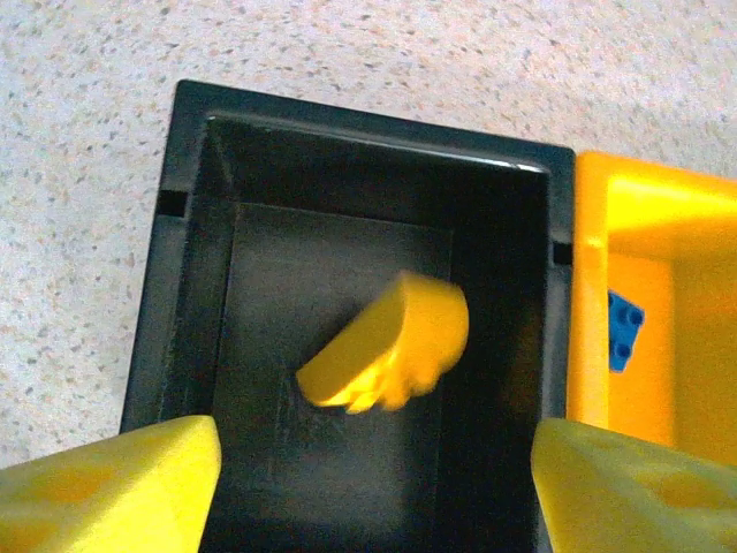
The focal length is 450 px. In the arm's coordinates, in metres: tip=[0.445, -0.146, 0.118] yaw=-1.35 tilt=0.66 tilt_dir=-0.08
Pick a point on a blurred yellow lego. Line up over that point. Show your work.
Blurred yellow lego: at (386, 342)
Spot straight below the gripper: (332, 401)
Gap right in the picture ≈ 0.017 m
Gap up in the picture ≈ 0.021 m
Picture right, in the arm's axes = (cos(yaw), sin(yaw)) = (cos(-1.35), sin(-1.35)) = (0.219, -0.976)
Picture up, in the arm's axes = (-sin(yaw), cos(yaw)) = (0.976, 0.219)
Move = gap right × picture right + gap up × picture up = 0.017 × (0.219, -0.976) + 0.021 × (0.976, 0.219) = (0.024, -0.012) m
Target = tip + move = (0.445, -0.146) + (0.024, -0.012) = (0.469, -0.158) m
Distance to move = √(0.024² + (-0.012)²) = 0.027 m
Lined up already (within 0.02 m)? 0.027 ≥ 0.02, so no
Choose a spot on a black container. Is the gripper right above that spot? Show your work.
Black container: at (346, 138)
Spot straight below the gripper: (332, 401)
Gap right in the picture ≈ -0.002 m
Gap up in the picture ≈ 0.078 m
Picture right, in the arm's axes = (cos(yaw), sin(yaw)) = (cos(-1.35), sin(-1.35)) = (0.219, -0.976)
Picture up, in the arm's axes = (-sin(yaw), cos(yaw)) = (0.976, 0.219)
Move = gap right × picture right + gap up × picture up = -0.002 × (0.219, -0.976) + 0.078 × (0.976, 0.219) = (0.076, 0.019) m
Target = tip + move = (0.445, -0.146) + (0.076, 0.019) = (0.521, -0.127) m
Distance to move = √(0.076² + 0.019²) = 0.078 m
Lined up (within 0.02 m)? 0.078 ≥ 0.02, so no
